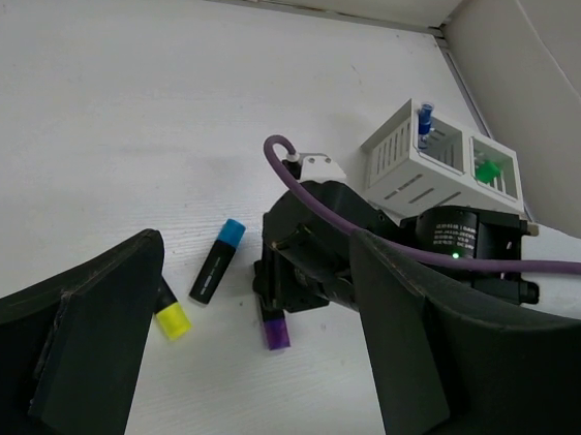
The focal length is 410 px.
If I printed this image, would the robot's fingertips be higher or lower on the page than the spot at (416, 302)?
Higher
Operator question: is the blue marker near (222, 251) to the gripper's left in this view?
Yep
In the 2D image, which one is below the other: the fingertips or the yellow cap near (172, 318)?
The yellow cap near (172, 318)
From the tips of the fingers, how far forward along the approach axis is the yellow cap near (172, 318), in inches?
About 3.2 in
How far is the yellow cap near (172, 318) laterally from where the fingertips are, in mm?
Left by 96 mm
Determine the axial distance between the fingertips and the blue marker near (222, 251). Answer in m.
About 0.163 m
